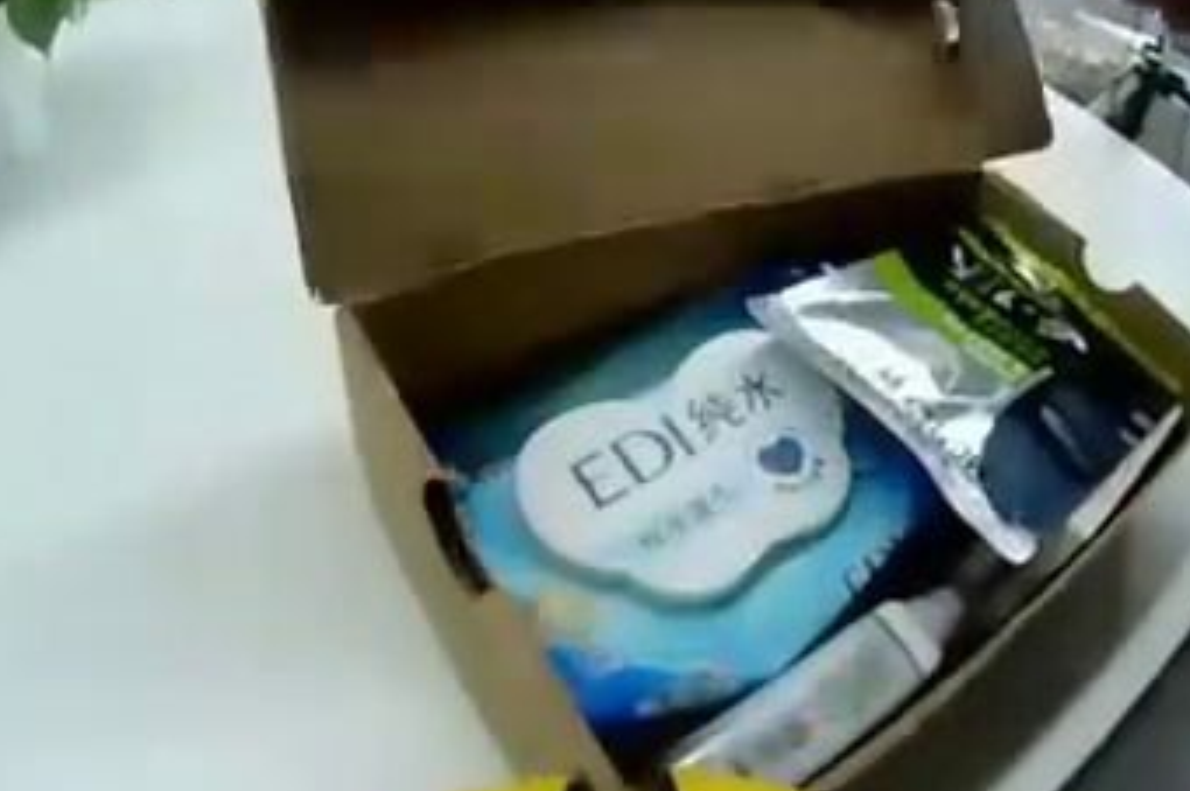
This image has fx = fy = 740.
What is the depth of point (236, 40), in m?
0.55
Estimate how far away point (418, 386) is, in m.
0.22
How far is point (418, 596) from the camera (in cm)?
22.2
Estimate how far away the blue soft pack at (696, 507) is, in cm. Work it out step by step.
Physical size ~ 11.2 cm
Edge pixels: (598, 359), (795, 657)
Size in the image = sqrt((795 - 598)**2 + (657 - 359)**2) = 357 px
Depth = focal length * physical size / size in the image = 740 * 11.2 / 357 = 23.2 cm
